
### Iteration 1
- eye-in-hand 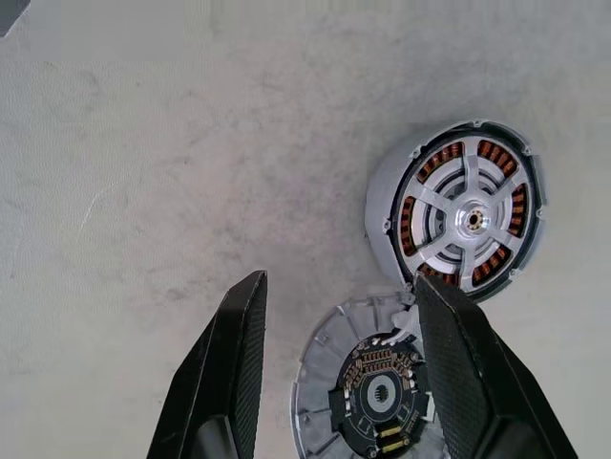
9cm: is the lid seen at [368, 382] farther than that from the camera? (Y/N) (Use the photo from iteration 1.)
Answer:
Y
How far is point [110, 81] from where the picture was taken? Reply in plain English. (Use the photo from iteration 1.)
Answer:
Point [110, 81] sits 14.0cm from the camera.

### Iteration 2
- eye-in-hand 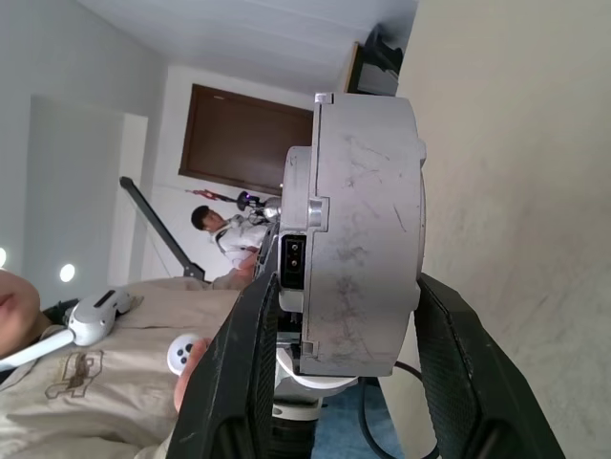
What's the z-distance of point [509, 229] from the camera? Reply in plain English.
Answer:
The estimated depth of point [509, 229] from the camera is 25.5cm.
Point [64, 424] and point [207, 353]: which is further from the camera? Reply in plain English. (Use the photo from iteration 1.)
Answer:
When point [64, 424] and point [207, 353] are compared by camera distance, the farther is point [64, 424].
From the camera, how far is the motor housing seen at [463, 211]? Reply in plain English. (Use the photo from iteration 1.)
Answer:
The z-distance from the camera to the motor housing seen at [463, 211] is 16.1cm.
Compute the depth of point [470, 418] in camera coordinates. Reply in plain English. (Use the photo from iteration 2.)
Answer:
The z-distance from the camera to point [470, 418] is 6.5cm.
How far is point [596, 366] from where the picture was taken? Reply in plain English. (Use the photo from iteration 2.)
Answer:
The camera is separated from point [596, 366] by 16.9cm.
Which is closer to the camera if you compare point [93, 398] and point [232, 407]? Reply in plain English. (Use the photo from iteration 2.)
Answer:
Depth-wise, of point [93, 398] and point [232, 407], the nearer is point [232, 407].
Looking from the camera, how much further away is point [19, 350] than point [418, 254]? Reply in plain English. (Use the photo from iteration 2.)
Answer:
Relative to the camera, point [19, 350] is deeper than point [418, 254] by 52.7cm.
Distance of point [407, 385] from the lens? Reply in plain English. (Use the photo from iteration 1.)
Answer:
Judging by eye, point [407, 385] is 14.7cm from the camera.
